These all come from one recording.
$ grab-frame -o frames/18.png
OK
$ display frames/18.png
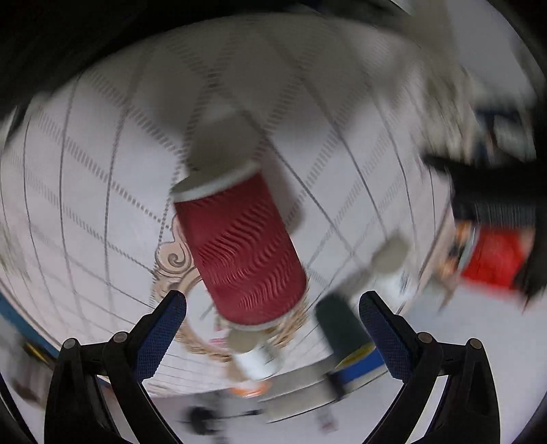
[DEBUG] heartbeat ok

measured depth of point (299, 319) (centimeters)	37.8
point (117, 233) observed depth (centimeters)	17.4
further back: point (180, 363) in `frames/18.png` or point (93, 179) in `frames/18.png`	point (180, 363) in `frames/18.png`
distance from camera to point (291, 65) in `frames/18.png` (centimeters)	13.6
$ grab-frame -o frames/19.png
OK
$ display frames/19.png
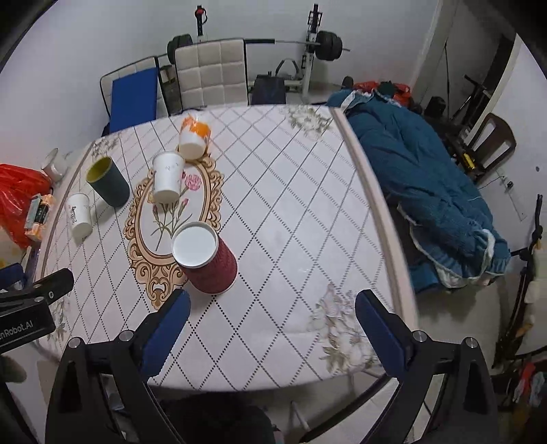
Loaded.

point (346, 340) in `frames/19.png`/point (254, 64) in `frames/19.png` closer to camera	point (346, 340) in `frames/19.png`
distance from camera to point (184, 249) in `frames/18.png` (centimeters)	21.2
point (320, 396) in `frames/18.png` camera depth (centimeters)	82.4
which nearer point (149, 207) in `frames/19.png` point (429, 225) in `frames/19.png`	point (149, 207) in `frames/19.png`
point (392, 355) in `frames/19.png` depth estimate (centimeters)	6.9
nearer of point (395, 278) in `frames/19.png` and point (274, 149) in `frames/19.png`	point (395, 278) in `frames/19.png`
